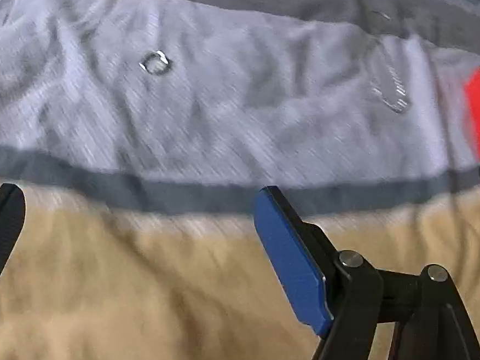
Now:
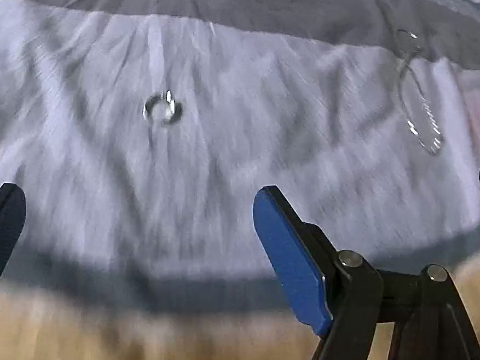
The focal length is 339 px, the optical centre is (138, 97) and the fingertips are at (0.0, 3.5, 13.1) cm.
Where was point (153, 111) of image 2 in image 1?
[149, 65]
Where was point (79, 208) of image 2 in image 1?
[90, 132]
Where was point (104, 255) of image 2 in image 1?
[108, 166]
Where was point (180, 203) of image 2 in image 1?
[167, 128]
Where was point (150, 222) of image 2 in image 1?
[144, 142]
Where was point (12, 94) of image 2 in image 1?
[39, 55]
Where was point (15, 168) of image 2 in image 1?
[40, 106]
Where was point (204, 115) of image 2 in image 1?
[189, 68]
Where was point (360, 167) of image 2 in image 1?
[322, 113]
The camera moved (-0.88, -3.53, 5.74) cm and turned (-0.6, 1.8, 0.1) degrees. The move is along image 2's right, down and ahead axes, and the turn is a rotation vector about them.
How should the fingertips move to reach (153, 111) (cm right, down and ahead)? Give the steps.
In image 1: (149, 65)
Lens distortion: small
With the camera's turn undone = (149, 65) rotated by (0.6, -1.8, -0.1) degrees = (138, 61)
Shift in y = 61 - 111 = -50 px
Pixels from centre = 61 - 97 = -36 px
Depth = (focal length * move down - pixels from centre * move ahead) / shift = (339 * (-3.53) - (-36) * 5.74) / (-50) = (-1196.67 - (-206.64)) / (-50) = -990.03 / (-50) = 19.8 cm
Right of the camera = (x - centre x) * depth / focal length = (153 - 138) * 19.8 / 339 = 0.9 cm
Down from the camera = (y - centre y) * depth / focal length = (111 - 97) * 19.8 / 339 = 0.8 cm
From the fingertips = (right, down, depth) - fingertips = (0.9, 0.8, 19.8) - (0.0, 3.5, 13.1) = (0.9, -2.7, 6.7) cm
Between the fingers? no
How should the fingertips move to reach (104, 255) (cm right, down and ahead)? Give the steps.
In image 1: (108, 166)
Lens distortion: too large to triangulate
Estimated depth ≈ 14.6 cm
Right of the camera ≈ -1.6 cm
Down from the camera ≈ 7.4 cm
From the fingertips = (right, down, depth) - fingertips = (-1.6, 7.4, 14.6) - (0.0, 3.5, 13.1) = (-1.6, 3.9, 1.5) cm
Between the fingers? no
